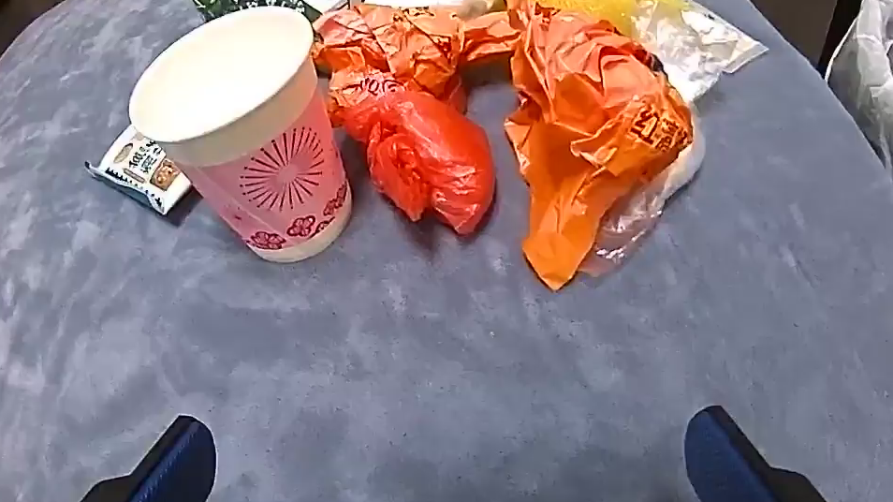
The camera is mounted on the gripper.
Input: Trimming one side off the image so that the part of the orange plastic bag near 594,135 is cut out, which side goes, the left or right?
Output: Right
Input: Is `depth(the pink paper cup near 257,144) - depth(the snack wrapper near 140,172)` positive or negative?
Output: Negative
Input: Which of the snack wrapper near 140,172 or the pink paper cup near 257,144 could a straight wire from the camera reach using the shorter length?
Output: The pink paper cup
